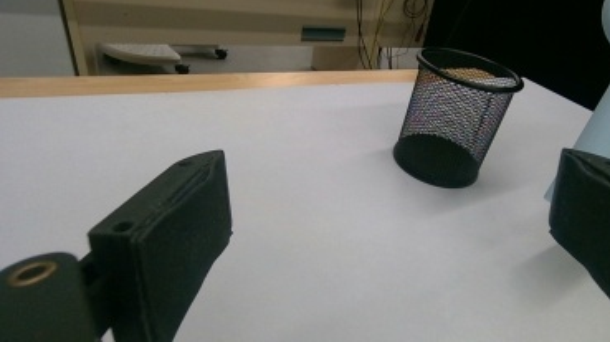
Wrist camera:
Q1. what is distance of the cup located at 465,86 to the camera
(in cm)
A1. 26.5 cm

Q2. Does the cup located at 465,86 measure less than 14 cm from side to side? Yes or no?
A2. yes

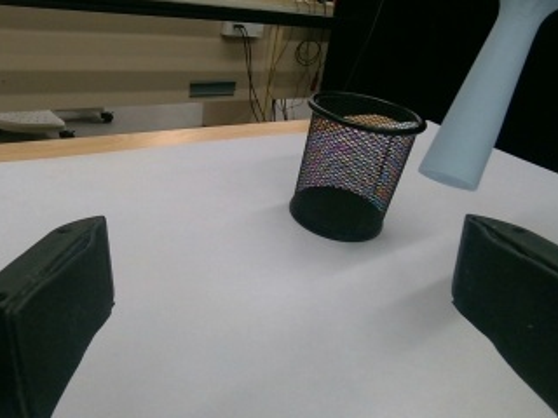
Q3. what is distance of the cup located at 365,129 to the camera
(in cm)
A3. 25.5 cm

